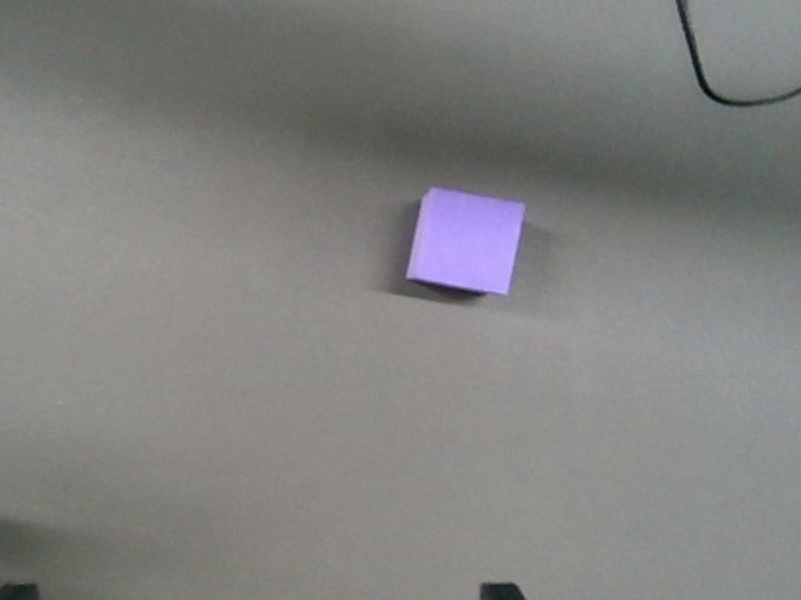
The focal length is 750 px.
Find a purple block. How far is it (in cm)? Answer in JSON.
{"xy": [468, 236], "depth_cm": 48.7}
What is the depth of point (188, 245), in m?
0.556
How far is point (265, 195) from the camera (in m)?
0.551
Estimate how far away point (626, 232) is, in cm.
53.9
